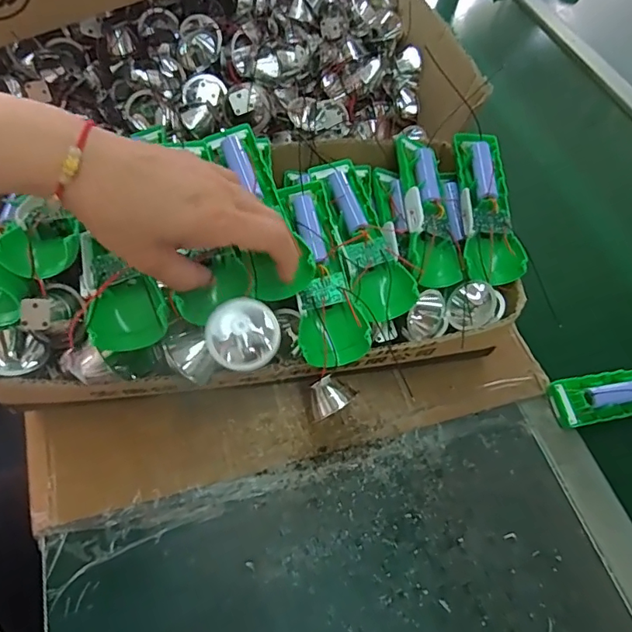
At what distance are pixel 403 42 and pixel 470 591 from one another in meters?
0.542

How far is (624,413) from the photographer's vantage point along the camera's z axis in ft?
1.384

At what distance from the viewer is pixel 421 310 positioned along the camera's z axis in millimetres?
416

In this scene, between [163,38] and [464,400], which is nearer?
[464,400]

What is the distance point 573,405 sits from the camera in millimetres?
423

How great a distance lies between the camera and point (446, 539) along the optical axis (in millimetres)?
376

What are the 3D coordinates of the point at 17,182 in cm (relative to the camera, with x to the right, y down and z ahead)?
(-14.4, -6.5, 24.0)

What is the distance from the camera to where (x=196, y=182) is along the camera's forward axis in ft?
0.870

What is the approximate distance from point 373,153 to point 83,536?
0.408m

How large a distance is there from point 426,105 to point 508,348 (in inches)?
11.06

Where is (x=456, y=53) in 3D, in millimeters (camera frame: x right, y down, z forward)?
(141, -262, 496)

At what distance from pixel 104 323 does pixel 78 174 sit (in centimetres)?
11.6

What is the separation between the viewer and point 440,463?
1.334ft

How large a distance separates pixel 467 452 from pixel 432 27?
16.67 inches

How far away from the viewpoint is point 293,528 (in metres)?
0.371

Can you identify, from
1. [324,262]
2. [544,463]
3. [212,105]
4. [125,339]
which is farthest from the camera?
[212,105]

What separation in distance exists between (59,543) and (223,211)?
0.260 metres

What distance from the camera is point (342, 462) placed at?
39.9 cm

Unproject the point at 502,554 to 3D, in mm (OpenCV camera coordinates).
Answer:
(140, 179, 372)

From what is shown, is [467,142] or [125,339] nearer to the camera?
[125,339]

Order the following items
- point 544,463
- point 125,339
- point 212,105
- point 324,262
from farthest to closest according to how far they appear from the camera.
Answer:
point 212,105 → point 544,463 → point 324,262 → point 125,339

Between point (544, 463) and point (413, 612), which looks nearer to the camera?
point (413, 612)

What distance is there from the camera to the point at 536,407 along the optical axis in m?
0.435
